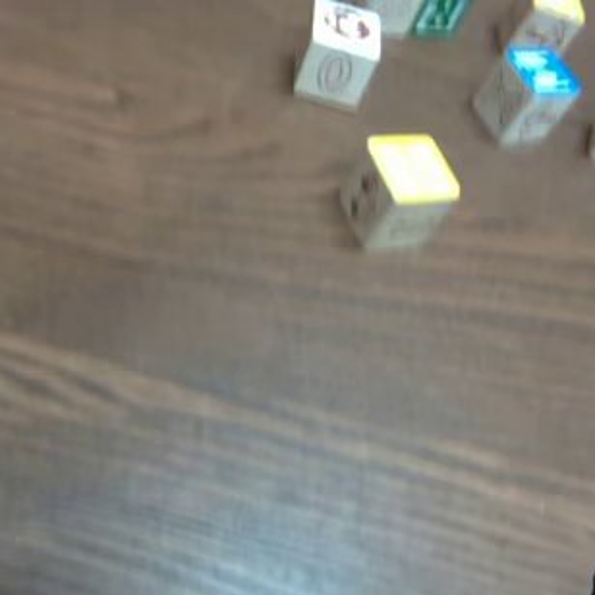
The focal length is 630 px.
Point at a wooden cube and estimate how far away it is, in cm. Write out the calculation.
Location: (402, 186)
Opposite edges: (340, 192), (458, 192)
Apparent size = 458 - 340 = 118 px
True size ~ 4.6 cm
Depth = focal length * true size / apparent size = 630 * 4.6 / 118 = 24.6 cm
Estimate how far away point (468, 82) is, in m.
0.33
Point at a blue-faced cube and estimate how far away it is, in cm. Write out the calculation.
Location: (530, 89)
Opposite edges: (493, 135), (557, 55)
Apparent size = sqrt((557 - 493)**2 + (135 - 55)**2) = 102 px
True size ~ 4.6 cm
Depth = focal length * true size / apparent size = 630 * 4.6 / 102 = 28.4 cm
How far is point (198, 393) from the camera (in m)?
0.20
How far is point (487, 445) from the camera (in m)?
0.22
